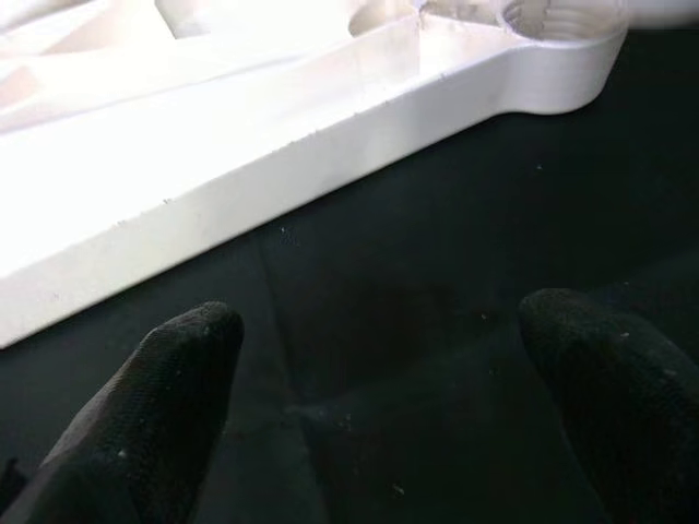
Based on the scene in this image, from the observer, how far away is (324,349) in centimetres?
16.9

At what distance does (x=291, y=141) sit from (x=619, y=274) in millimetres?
138

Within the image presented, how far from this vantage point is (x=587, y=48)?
194 millimetres

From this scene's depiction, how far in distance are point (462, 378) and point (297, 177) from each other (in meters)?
0.108

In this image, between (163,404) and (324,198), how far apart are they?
0.528 ft

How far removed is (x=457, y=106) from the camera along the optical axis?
20.8 centimetres

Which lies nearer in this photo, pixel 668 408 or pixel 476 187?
pixel 668 408

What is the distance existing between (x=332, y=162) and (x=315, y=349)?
8.3 centimetres

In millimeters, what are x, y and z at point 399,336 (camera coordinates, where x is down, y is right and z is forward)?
(28, 16, 167)

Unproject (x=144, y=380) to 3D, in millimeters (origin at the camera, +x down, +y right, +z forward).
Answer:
(18, -32, 67)

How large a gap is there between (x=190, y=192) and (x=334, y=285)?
0.227ft

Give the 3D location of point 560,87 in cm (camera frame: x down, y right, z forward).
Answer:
(-8.3, 9.6, 20.8)

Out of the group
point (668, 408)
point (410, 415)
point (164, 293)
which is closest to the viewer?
point (668, 408)

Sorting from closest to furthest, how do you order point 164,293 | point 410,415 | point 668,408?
point 668,408, point 410,415, point 164,293

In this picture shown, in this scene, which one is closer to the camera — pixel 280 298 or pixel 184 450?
pixel 184 450

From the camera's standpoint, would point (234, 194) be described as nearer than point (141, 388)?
No

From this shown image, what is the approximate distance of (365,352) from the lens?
16.6cm

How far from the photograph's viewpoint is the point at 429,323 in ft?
0.553

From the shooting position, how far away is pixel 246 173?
7.15 inches

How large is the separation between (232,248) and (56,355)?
86 mm

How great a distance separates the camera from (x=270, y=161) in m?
0.183

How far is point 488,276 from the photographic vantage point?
177 millimetres

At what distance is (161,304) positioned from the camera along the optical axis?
0.194 metres
